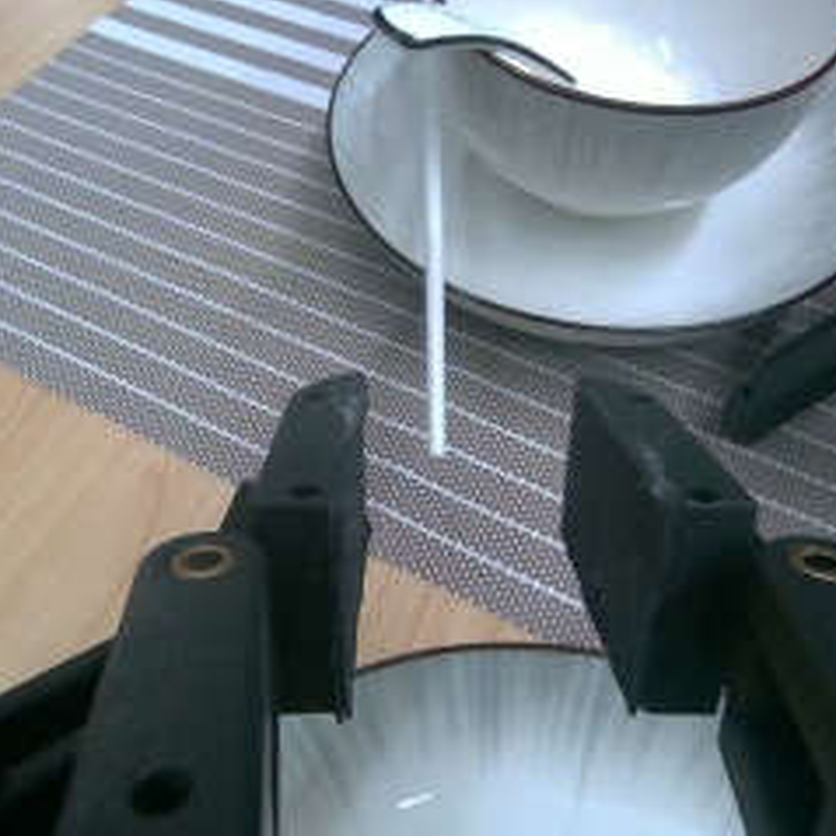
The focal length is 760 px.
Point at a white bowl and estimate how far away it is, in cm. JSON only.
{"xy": [701, 68], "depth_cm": 24.0}
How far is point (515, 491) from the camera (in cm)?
21.0
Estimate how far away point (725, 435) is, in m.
0.218
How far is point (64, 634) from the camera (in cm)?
19.2
